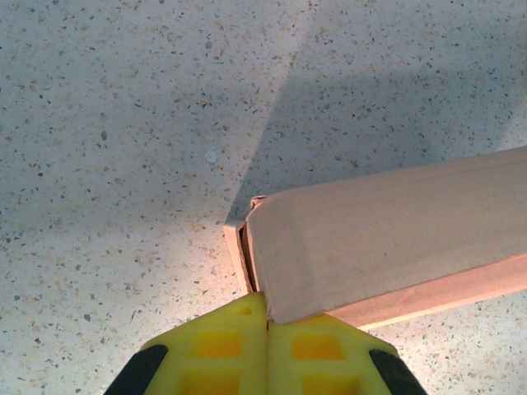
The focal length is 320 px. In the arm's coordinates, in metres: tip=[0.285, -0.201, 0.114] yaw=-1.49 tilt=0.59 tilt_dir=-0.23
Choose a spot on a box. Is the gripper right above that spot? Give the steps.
Box: pixel (392, 246)
Where the gripper would land: (235, 268)
Offset right in the image: about 0.035 m
Offset up in the image: about 0.020 m
Image right, in the arm's axes = (cos(yaw), sin(yaw)) = (cos(-1.49), sin(-1.49)) = (0.081, -0.997)
Image up, in the arm's axes = (-sin(yaw), cos(yaw)) = (0.997, 0.081)
Move = offset right * image right + offset up * image up = 0.035 * (0.081, -0.997) + 0.020 * (0.997, 0.081) = (0.023, -0.033) m
Target = tip + move = (0.285, -0.201) + (0.023, -0.033) = (0.308, -0.234) m
Length of the move = sqrt(0.023^2 + (-0.033)^2) = 0.040 m
Lined up (within 0.02 m)? 0.040 >= 0.02, so no
